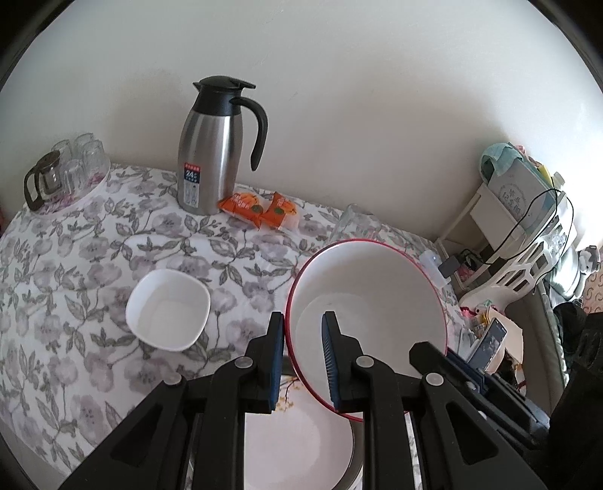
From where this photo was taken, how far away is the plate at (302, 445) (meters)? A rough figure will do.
Maybe 0.24m.
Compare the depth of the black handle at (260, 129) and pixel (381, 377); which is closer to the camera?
Pixel (381, 377) is closer.
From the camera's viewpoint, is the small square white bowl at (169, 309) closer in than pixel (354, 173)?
yes
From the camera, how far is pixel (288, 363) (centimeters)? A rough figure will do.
Approximately 27cm.
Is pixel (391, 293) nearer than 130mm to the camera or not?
no
